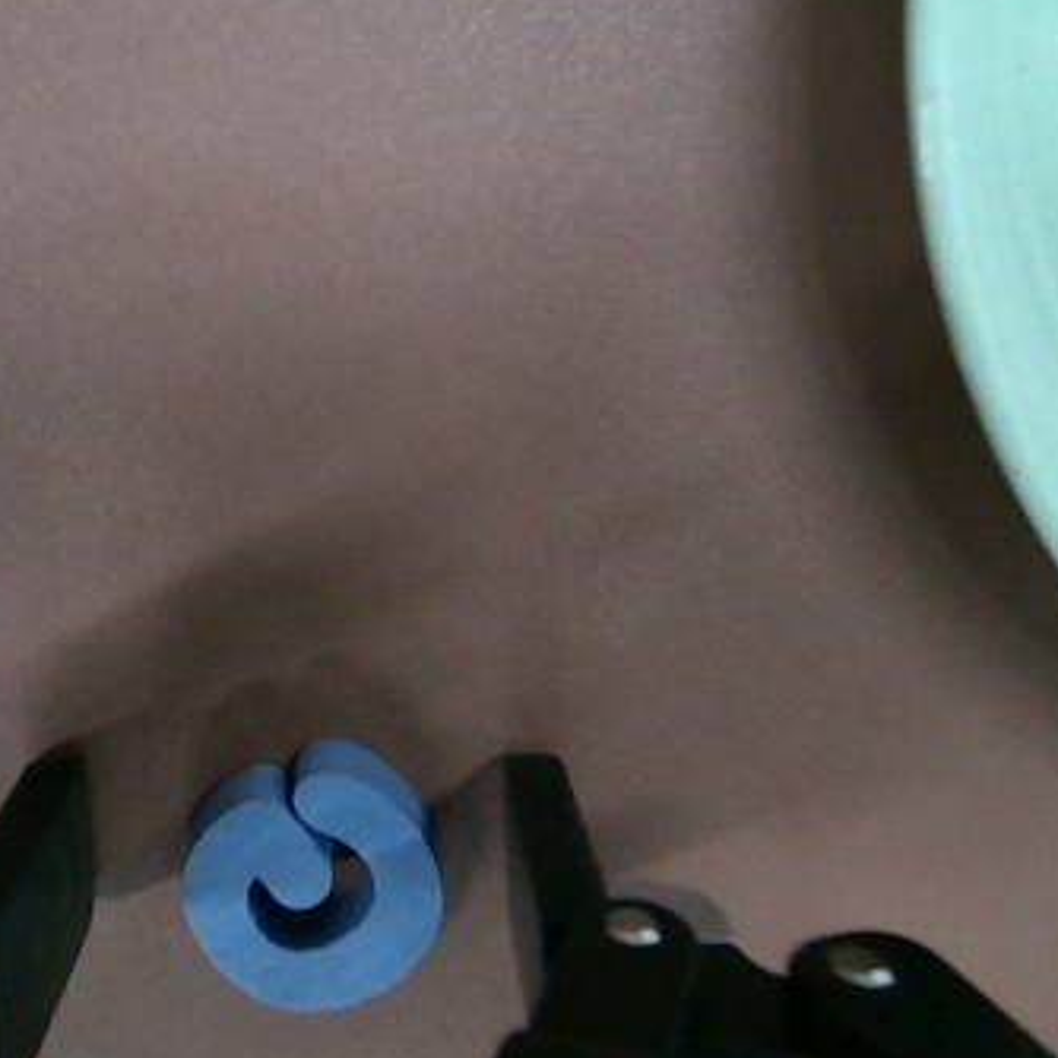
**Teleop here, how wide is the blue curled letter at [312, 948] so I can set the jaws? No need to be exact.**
about 0.03 meters

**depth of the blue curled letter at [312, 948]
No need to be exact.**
about 0.15 meters

